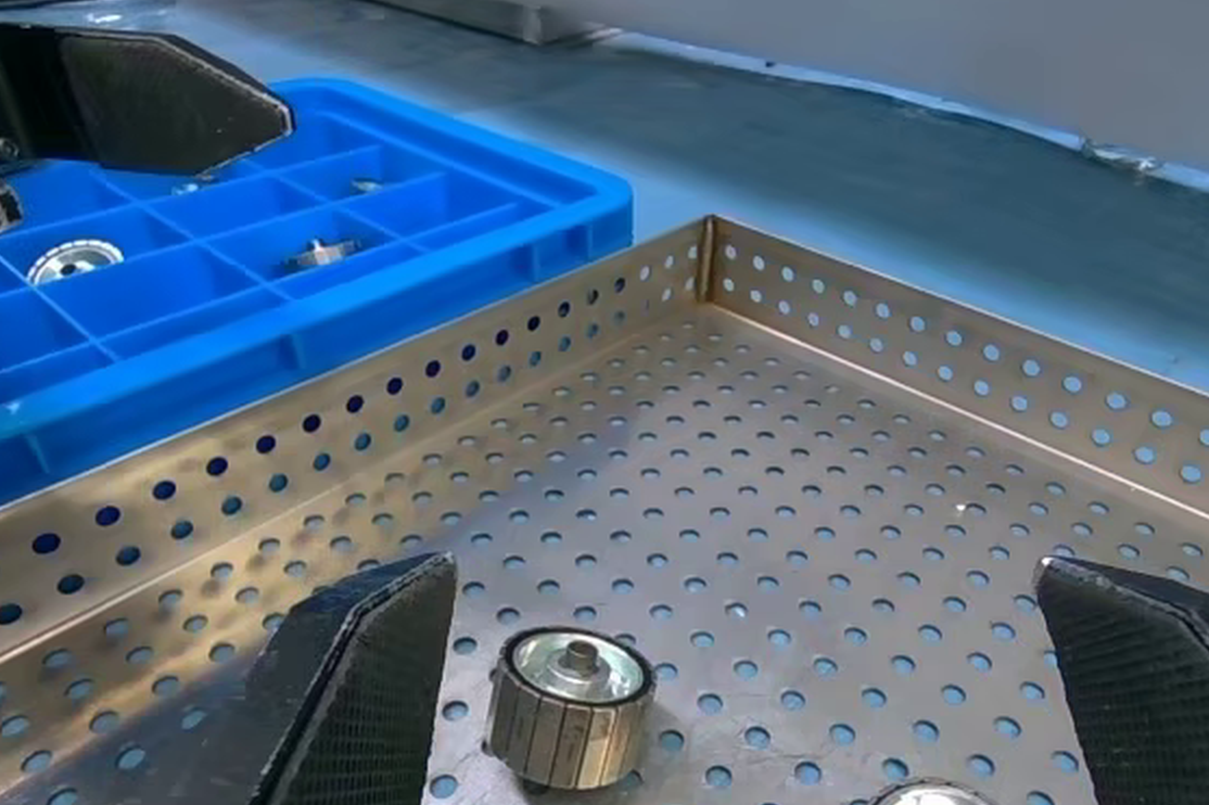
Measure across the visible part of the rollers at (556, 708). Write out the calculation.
Real size: about 3.4 cm
Endpoints: (491, 696), (642, 724)
Size in pixels = sqrt((642 - 491)^2 + (724 - 696)^2) = 154 px
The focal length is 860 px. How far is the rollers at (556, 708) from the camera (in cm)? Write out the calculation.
Depth = focal length * real size / size in pixels = 860 * 3.4 / 154 = 19.0 cm
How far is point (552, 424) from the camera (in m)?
0.304
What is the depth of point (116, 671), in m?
0.215
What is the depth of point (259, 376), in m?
0.244
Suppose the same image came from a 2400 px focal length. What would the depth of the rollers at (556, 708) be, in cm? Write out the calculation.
Depth = focal length * real size / size in pixels = 2400 * 3.4 / 154 = 53.0 cm
